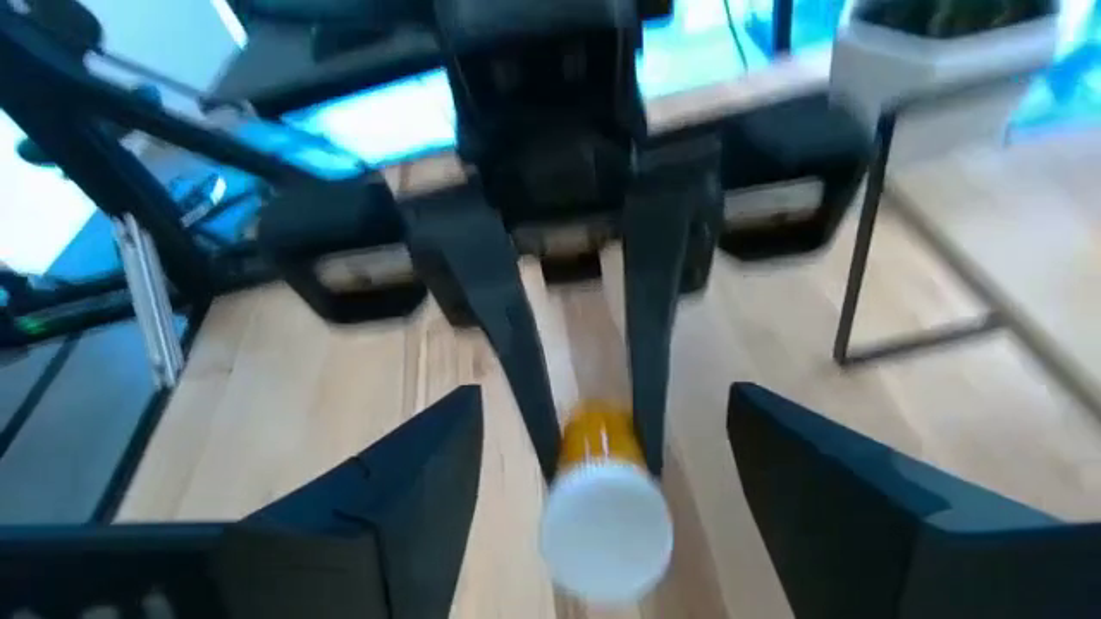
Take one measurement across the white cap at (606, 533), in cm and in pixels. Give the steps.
Physical span ≈ 2.5 cm
Endpoints: (541, 533), (671, 533)
Span in the image = 671 - 541 = 130 px
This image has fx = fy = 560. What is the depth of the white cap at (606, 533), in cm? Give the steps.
Depth = focal length × physical span / span in the image = 560 × 2.5 / 130 = 10.8 cm
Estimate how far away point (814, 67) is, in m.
0.616
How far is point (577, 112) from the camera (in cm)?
16.0
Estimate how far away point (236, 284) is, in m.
0.556
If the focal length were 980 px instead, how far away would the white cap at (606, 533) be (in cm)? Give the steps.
Depth = focal length × physical span / span in the image = 980 × 2.5 / 130 = 18.8 cm
